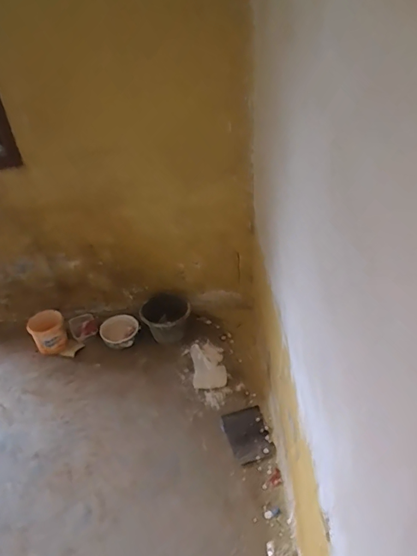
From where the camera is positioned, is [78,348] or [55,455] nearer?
[55,455]

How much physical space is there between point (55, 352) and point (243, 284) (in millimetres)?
999

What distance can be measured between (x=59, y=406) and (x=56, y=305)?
2.221 feet

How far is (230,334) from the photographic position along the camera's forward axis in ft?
7.199

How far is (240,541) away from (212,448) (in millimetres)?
354

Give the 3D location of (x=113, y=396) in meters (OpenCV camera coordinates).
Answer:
(-0.430, 0.533, 1.931)

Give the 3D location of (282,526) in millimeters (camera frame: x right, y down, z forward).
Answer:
(248, 831, 1433)

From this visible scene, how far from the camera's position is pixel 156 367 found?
6.700 ft

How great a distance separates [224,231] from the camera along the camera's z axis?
2154mm

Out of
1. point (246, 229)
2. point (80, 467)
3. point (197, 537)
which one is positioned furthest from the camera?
point (246, 229)

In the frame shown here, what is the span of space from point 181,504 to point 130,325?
3.035ft

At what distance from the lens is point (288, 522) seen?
1.438 m

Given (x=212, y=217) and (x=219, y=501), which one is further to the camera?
(x=212, y=217)

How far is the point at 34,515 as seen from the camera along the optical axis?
155.1cm

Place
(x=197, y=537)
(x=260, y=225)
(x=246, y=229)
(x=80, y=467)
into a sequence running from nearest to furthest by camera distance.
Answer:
(x=197, y=537) < (x=80, y=467) < (x=260, y=225) < (x=246, y=229)

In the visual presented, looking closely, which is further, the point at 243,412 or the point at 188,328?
the point at 188,328

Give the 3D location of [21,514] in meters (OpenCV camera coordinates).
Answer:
(-0.676, 0.856, 1.547)

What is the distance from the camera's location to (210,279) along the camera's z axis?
7.347 ft

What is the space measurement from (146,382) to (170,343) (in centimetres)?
23.6

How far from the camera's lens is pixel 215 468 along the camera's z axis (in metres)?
1.633

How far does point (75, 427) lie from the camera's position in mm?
1809

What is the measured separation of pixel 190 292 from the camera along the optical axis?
7.380 feet

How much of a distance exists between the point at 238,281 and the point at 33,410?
1.141 metres
